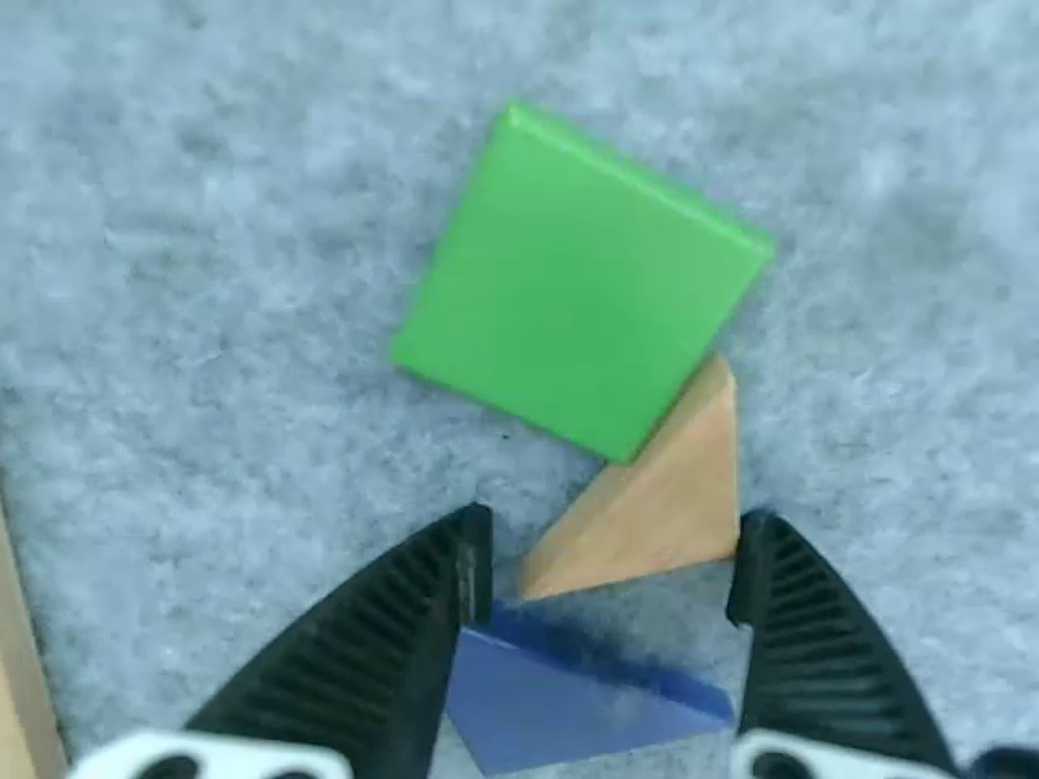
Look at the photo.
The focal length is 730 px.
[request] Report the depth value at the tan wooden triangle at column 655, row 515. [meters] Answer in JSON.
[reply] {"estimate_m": 0.105}
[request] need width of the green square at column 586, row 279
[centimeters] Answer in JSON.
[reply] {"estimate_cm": 3.5}
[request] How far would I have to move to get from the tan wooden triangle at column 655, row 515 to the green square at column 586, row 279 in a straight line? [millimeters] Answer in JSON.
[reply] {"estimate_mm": 37}
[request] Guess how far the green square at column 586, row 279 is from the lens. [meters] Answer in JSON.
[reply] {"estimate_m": 0.088}
